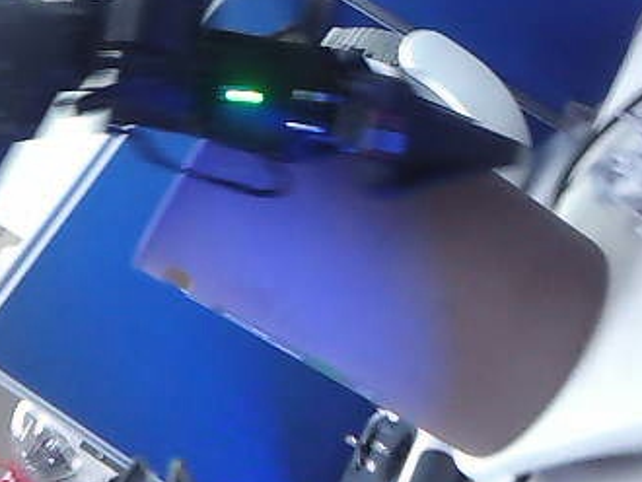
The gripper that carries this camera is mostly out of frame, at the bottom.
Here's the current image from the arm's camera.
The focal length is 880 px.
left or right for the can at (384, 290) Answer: Right
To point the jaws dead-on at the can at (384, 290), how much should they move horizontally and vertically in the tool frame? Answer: Right 8.7 centimeters, then down 27.1 centimeters
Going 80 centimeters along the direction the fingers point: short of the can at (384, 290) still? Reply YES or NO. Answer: NO
